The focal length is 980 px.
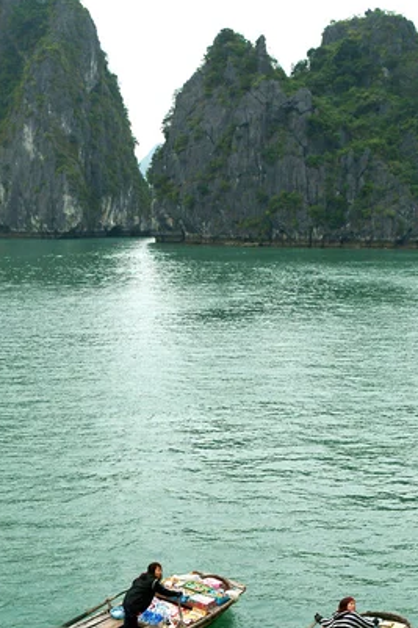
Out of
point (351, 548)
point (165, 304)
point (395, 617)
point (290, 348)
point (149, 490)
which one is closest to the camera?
point (395, 617)

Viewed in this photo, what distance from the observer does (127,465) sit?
30.1 metres

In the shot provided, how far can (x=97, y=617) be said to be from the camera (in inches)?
723

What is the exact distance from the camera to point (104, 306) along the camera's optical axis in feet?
252

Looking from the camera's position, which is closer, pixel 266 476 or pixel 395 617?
pixel 395 617

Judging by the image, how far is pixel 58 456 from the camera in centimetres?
3100

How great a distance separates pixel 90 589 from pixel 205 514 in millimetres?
5439

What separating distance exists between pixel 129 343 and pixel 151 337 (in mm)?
2985

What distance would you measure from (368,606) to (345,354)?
32.0m

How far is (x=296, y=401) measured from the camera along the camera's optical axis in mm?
39120

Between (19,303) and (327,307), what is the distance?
23811 millimetres

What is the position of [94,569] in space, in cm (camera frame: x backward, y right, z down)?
(-2204, -261, 581)

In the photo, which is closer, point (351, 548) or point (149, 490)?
point (351, 548)

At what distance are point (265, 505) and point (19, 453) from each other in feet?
29.9

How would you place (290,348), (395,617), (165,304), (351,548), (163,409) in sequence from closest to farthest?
1. (395,617)
2. (351,548)
3. (163,409)
4. (290,348)
5. (165,304)

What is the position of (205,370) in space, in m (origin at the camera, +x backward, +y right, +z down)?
(-46.75, -0.15, 2.70)

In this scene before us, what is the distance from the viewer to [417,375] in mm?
45362

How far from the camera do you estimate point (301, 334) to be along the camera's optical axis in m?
59.4

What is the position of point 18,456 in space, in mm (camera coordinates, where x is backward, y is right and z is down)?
(-30991, -6052, 4519)

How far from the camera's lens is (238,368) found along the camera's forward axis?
154ft

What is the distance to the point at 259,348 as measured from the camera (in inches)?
2124

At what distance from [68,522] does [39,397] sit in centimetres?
1538

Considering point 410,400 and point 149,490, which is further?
point 410,400
